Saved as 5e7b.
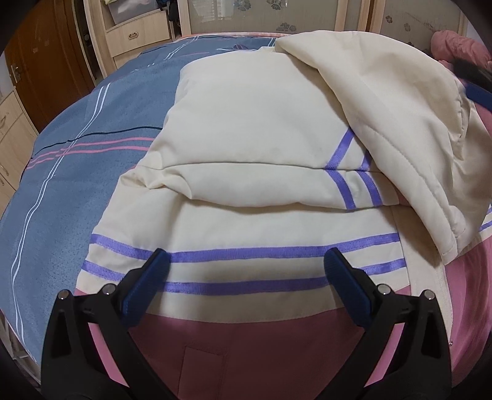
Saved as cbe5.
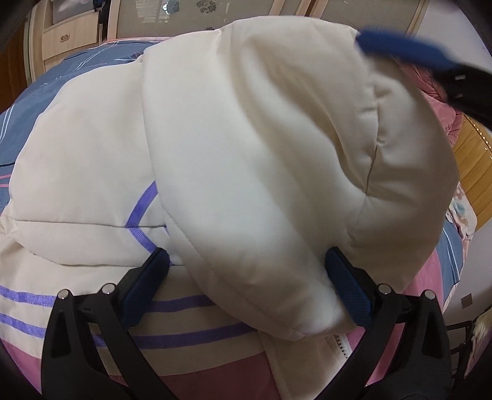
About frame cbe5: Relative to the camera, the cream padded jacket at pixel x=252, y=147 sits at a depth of 10 centimetres.
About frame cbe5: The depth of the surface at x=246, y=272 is 8 centimetres.
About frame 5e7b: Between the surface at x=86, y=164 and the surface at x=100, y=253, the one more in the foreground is the surface at x=100, y=253.
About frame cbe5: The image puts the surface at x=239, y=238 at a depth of 8 centimetres.
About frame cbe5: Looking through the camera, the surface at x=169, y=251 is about 10 centimetres away.
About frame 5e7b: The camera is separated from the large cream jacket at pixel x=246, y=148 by 10 centimetres.
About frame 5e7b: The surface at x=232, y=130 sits 11 centimetres from the camera.
